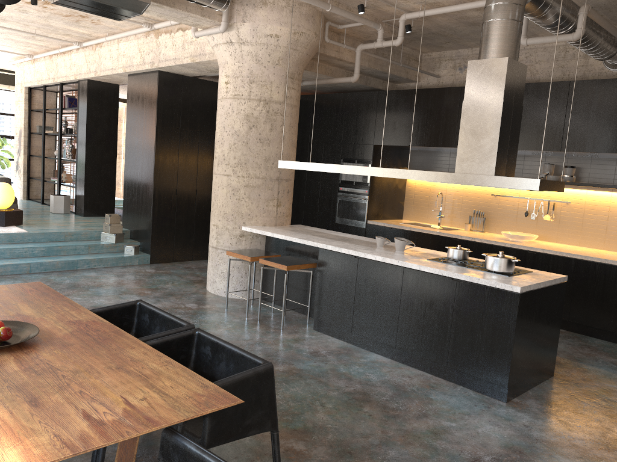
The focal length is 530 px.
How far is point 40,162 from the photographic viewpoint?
12.5 metres

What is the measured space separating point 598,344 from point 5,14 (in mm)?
9330

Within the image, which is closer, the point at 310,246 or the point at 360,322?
the point at 360,322

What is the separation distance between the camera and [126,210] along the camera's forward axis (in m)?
9.02

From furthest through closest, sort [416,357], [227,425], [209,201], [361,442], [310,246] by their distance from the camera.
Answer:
[209,201], [310,246], [416,357], [361,442], [227,425]

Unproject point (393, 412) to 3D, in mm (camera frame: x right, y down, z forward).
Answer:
(623, 1338, 3935)

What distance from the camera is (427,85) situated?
900cm

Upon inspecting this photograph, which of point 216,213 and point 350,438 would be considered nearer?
point 350,438

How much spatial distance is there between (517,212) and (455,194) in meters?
1.07

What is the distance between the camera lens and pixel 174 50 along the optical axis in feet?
24.8

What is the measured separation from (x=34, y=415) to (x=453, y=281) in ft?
11.2

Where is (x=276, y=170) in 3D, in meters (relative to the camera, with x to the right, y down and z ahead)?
(-0.40, -0.76, 6.73)

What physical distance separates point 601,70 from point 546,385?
463 centimetres

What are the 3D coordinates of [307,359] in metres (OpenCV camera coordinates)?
(-0.01, 1.17, 4.87)

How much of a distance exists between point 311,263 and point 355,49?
10.6 feet

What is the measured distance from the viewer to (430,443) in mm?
3518

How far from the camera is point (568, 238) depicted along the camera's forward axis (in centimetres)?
746

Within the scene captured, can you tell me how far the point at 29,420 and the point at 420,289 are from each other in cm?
349

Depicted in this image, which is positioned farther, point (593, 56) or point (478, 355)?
point (593, 56)

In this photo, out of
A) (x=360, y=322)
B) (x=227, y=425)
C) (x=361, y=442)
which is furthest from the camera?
(x=360, y=322)

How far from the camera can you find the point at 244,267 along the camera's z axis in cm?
677

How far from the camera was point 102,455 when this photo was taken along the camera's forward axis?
2.84 m

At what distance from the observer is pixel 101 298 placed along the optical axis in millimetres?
6319
